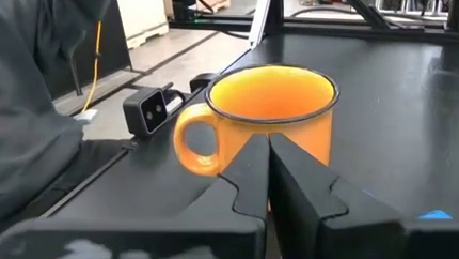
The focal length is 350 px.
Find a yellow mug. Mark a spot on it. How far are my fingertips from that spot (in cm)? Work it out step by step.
Where the fingertips would meet: at (265, 145), depth ≈ 10.9 cm
Yellow mug: at (267, 100), depth ≈ 32.3 cm
Ahead = object depth - fingertip depth = 32.3 - 10.9 = 21.4 cm
Right of the fingertips ≈ 2.2 cm
Down from the fingertips ≈ -0.6 cm
Straight-line distance = √(ahead² + right² + down²) = √(21.4² + 2.2² + (-0.6)²) = 21.5 cm
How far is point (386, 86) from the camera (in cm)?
48.1
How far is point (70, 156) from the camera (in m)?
0.692
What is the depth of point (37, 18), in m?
0.606
